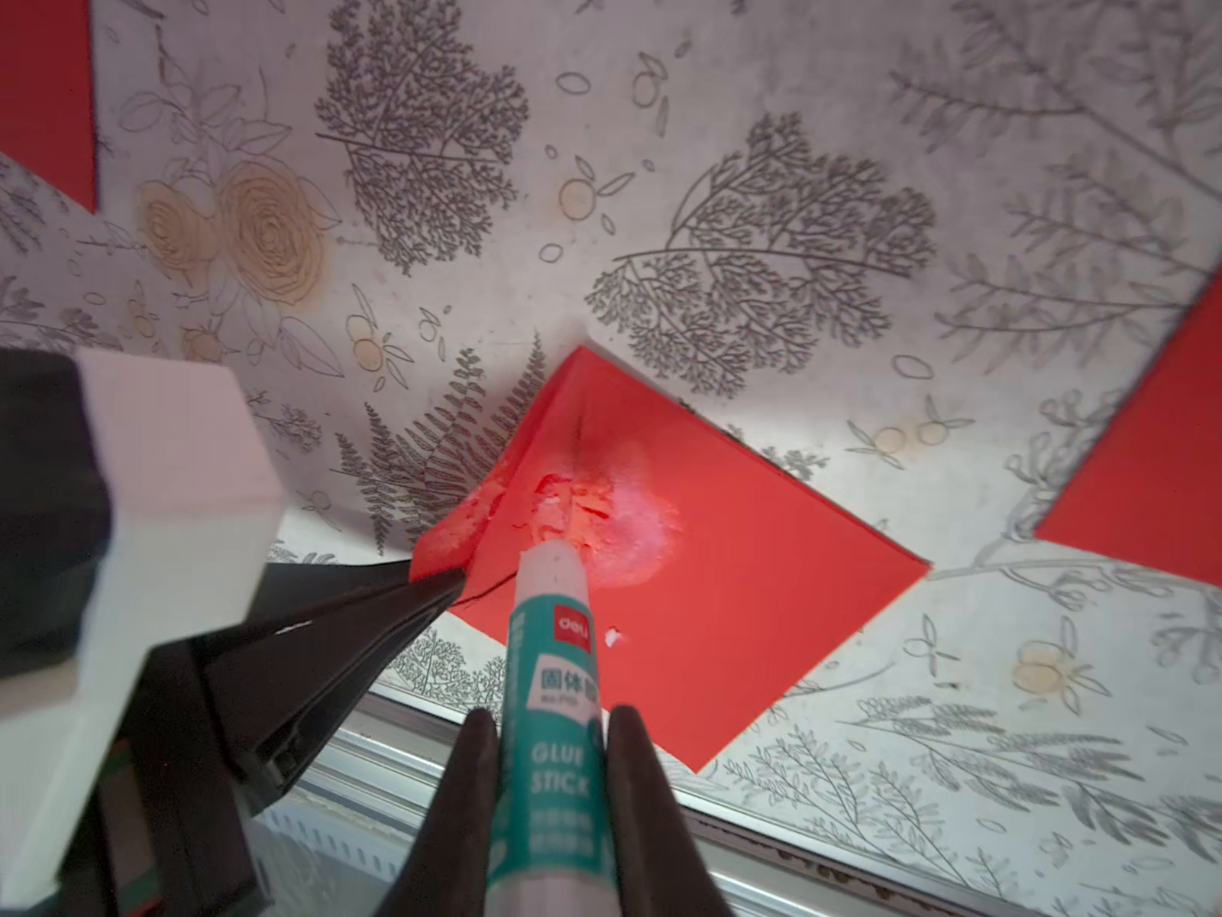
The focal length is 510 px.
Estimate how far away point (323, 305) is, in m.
0.143
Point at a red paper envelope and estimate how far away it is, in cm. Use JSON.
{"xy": [738, 575], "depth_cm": 13.8}
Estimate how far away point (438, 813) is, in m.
0.060
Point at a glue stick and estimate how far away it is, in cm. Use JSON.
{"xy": [551, 857], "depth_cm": 6.4}
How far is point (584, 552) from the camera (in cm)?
14.6
